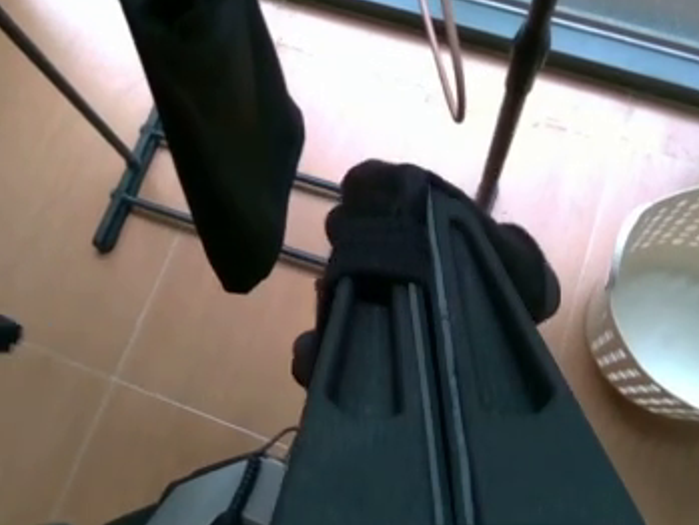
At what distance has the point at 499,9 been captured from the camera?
4.615 feet

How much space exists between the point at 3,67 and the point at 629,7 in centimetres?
143.7

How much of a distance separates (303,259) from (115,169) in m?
0.487

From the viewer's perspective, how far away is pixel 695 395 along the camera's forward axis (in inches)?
47.78

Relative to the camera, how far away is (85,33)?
1.570 m

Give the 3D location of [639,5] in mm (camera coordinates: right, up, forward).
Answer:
(592, 524, 1279)

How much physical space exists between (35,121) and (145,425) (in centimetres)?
75.6

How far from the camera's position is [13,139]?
4.937 feet

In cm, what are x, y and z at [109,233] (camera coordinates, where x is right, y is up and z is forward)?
(-51.3, 6.3, 140.1)

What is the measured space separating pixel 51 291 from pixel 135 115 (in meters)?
0.442

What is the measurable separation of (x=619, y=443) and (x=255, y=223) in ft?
3.010

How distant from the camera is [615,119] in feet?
4.507

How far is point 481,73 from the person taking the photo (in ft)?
4.680

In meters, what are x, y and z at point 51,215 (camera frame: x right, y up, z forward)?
(-0.660, 0.105, 1.447)

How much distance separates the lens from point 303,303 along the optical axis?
1.346 meters

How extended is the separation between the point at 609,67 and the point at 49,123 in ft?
4.151

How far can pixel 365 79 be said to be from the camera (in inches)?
57.04

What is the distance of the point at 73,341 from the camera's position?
1.372m
